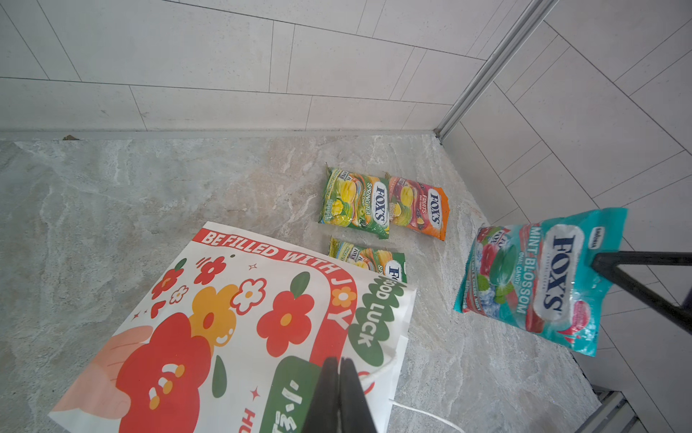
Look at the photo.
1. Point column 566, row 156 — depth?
53.7 cm.
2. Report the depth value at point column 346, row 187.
51.4 cm.
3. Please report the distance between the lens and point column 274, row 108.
52.8 cm.
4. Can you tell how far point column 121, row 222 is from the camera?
37.4 cm.
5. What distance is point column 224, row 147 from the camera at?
49.1 cm.
